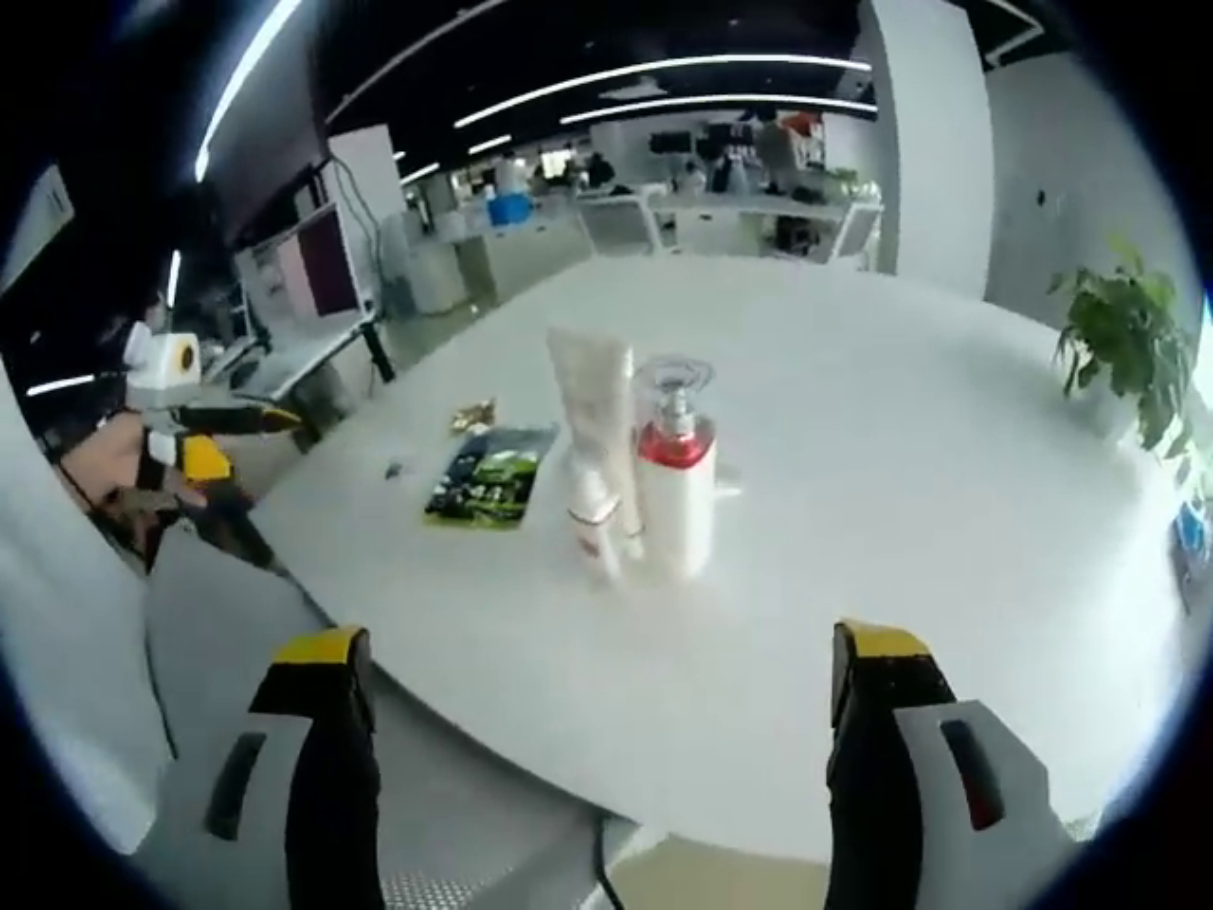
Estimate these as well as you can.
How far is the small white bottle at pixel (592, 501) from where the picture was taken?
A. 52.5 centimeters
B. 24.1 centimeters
B.
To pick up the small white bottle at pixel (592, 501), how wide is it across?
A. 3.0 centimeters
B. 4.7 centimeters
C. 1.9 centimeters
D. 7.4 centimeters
A.
